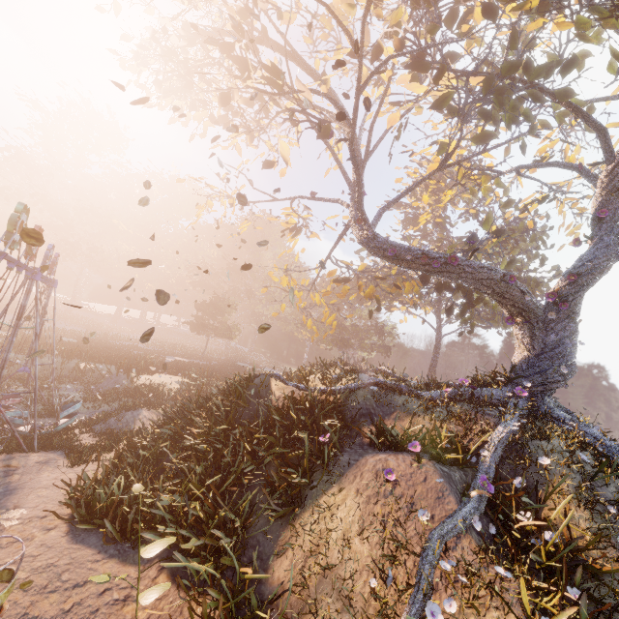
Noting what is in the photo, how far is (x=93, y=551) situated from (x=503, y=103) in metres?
17.2

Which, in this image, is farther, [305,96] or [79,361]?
[79,361]

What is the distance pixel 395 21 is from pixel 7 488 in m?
19.1

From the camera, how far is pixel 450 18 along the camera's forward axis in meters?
14.0

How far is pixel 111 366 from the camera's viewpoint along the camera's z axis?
24.0 m

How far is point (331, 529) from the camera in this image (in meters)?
6.54

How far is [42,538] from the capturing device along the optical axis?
713 cm

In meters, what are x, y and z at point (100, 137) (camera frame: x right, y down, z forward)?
(-42.73, -35.03, 63.16)

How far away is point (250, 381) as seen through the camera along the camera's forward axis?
10938 millimetres

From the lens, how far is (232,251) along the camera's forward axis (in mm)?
57125

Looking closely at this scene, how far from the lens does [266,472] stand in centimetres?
862

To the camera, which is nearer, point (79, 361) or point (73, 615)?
point (73, 615)

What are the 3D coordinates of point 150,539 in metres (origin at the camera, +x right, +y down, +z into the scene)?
(-3.77, 5.44, 7.34)

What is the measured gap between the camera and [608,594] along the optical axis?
17.4 feet

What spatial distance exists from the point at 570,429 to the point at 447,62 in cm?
1389

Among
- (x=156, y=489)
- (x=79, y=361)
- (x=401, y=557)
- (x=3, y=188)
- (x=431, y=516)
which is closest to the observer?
(x=401, y=557)

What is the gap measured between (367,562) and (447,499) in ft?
6.98

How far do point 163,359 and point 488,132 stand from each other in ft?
108

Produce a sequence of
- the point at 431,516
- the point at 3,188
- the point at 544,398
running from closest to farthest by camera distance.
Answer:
the point at 431,516
the point at 544,398
the point at 3,188

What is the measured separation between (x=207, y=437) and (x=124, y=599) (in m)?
3.63

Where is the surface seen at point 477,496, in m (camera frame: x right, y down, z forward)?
(3.69, 4.11, 6.80)

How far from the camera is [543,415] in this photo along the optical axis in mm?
10484

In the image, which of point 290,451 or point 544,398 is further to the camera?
point 544,398
